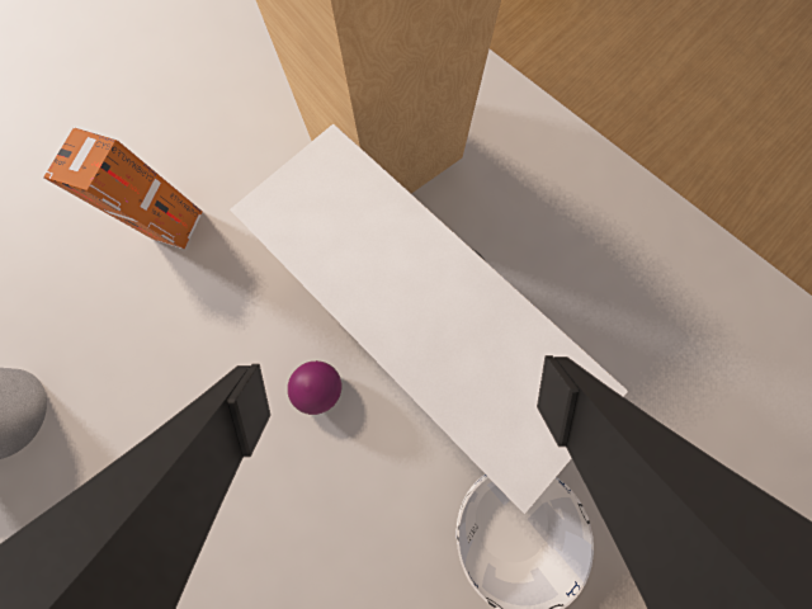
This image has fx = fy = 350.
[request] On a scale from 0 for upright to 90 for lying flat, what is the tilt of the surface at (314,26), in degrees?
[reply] 0
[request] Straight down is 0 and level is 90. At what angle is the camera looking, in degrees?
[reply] 13
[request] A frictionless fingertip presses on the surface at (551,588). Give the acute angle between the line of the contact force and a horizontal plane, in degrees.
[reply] 26
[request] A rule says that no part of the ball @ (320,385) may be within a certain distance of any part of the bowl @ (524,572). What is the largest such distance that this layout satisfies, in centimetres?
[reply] 11.1
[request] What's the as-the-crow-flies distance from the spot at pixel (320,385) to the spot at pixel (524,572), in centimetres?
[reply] 19.3
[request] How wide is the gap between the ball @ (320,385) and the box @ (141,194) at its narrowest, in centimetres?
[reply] 15.3
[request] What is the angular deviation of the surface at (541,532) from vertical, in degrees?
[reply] 88
